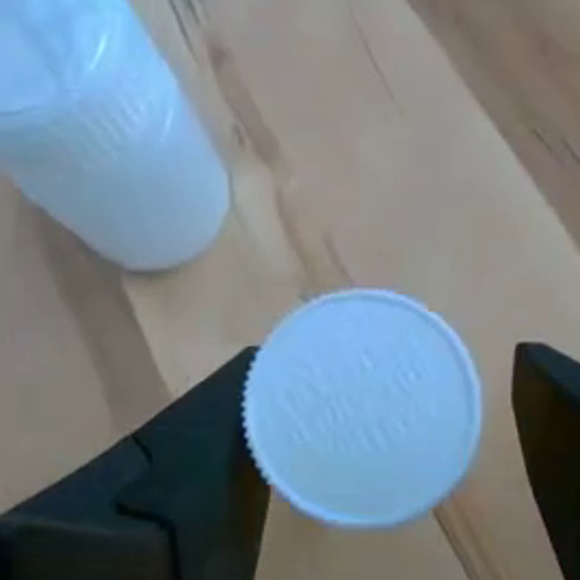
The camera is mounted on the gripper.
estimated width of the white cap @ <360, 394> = 2.5 cm
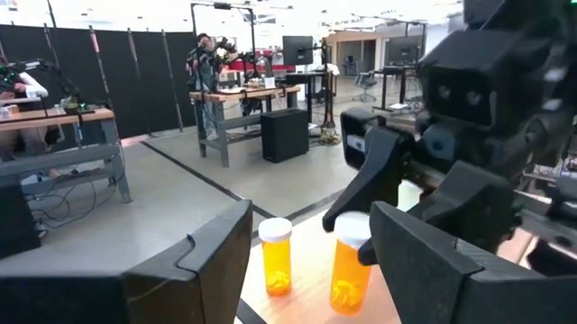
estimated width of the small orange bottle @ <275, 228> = 2.1 cm
